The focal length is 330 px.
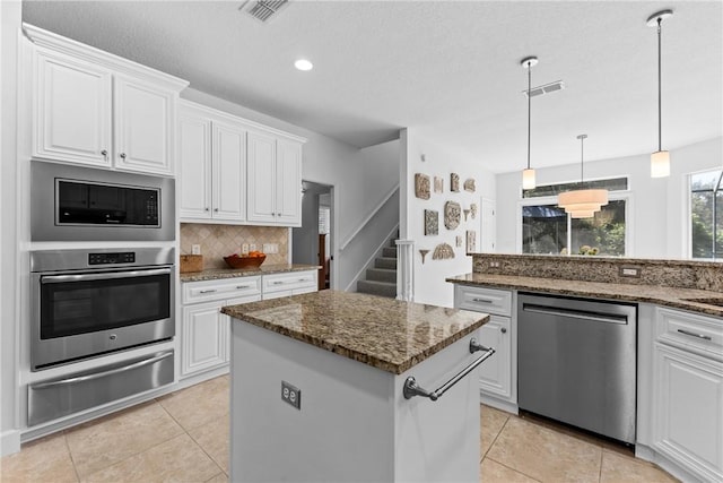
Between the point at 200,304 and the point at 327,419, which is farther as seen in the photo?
the point at 200,304

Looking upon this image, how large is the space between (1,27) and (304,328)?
7.97 ft

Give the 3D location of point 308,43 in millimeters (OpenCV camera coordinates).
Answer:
(-407, -1531, 2547)

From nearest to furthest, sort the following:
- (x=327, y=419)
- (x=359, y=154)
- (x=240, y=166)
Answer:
(x=327, y=419), (x=240, y=166), (x=359, y=154)

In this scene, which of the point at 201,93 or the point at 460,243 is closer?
the point at 201,93

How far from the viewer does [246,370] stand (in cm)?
139

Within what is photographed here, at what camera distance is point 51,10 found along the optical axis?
2.19 metres

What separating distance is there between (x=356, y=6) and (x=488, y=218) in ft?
20.1

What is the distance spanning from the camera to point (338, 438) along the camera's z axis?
1023 mm

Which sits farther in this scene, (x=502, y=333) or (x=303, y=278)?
(x=303, y=278)

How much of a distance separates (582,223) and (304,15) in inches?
276

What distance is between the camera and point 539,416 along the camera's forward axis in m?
2.31

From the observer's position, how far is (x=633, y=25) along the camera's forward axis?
2.33 m

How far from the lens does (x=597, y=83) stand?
10.5ft

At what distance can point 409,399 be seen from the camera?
941mm

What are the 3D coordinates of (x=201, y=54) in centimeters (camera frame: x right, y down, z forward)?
(-131, -153, 270)

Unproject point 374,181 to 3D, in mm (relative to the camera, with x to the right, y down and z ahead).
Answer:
(226, -1043, 5727)

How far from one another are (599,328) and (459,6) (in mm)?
2218

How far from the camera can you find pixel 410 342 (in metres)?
1.02

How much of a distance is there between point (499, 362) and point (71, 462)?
2.71 m

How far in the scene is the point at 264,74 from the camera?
303 cm

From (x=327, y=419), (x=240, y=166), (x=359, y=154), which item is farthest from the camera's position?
(x=359, y=154)

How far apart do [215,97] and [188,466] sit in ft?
10.9
